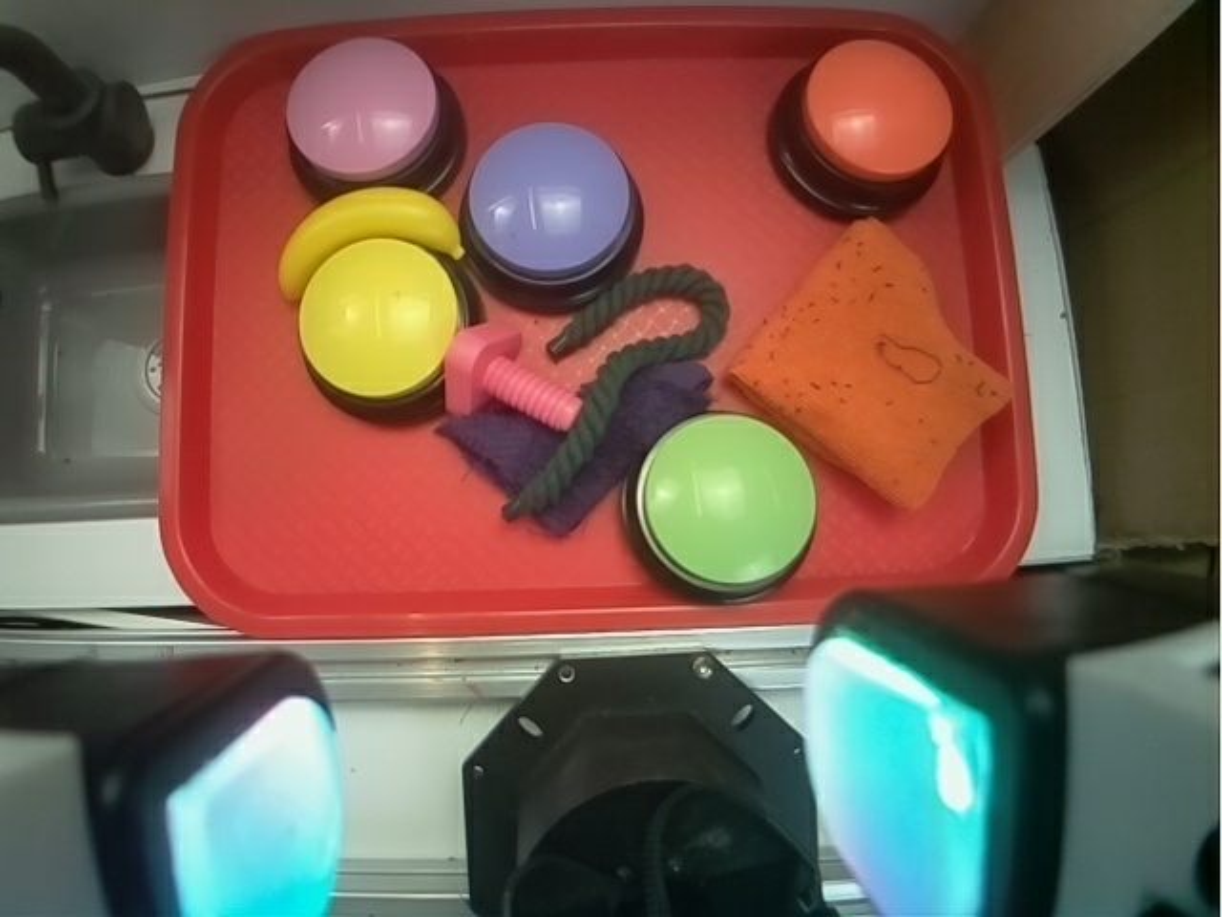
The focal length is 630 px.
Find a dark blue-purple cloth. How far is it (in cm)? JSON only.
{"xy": [512, 446], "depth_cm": 29.5}
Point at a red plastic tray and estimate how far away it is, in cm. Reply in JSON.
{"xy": [228, 518], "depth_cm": 30.6}
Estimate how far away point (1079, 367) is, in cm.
32.0
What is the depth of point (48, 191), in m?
0.321
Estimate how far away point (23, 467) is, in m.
0.314
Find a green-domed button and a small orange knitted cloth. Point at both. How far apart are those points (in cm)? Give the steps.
Green-domed button: pixel (728, 501), depth ≈ 26.5 cm
Small orange knitted cloth: pixel (871, 363), depth ≈ 28.1 cm
Difference in the image plane ≈ 9.2 cm
Depth difference = 28.1 - 26.5 = 1.6 cm
Total distance = √(difference in the image plane² + depth difference²) = √(9.2² + 1.6²) = 9.3 cm
